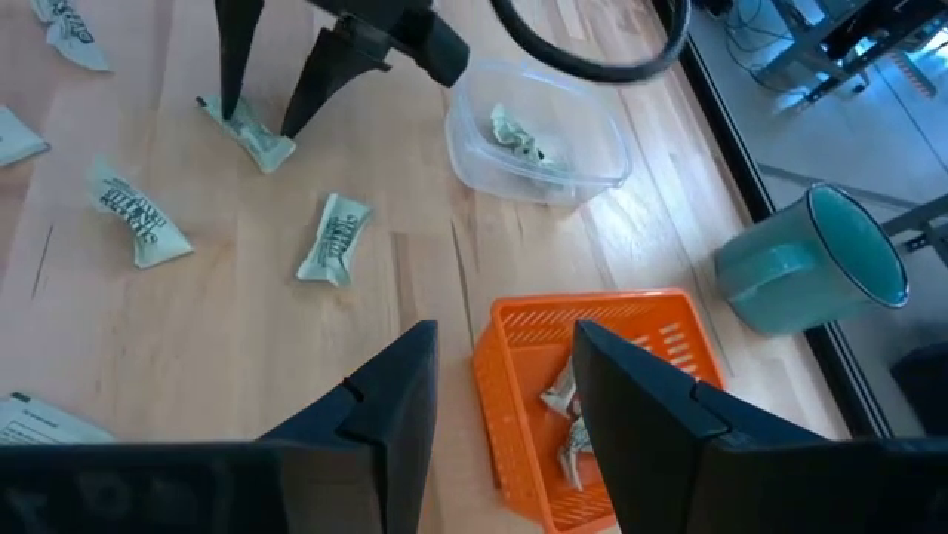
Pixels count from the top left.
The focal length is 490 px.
Would a robot be mistaken if it reported that the packet seen at (163, 244) appears right of the teal cup in the camera image? yes
If you extend the line from the teal cup through the packet seen at (163, 244) beyond the packet seen at (163, 244), does it keep heading right or left horizontally? left
If an ultrasonic sensor beside the lens pinged both, which echo would return last: the teal cup or the packet seen at (163, 244)? the teal cup
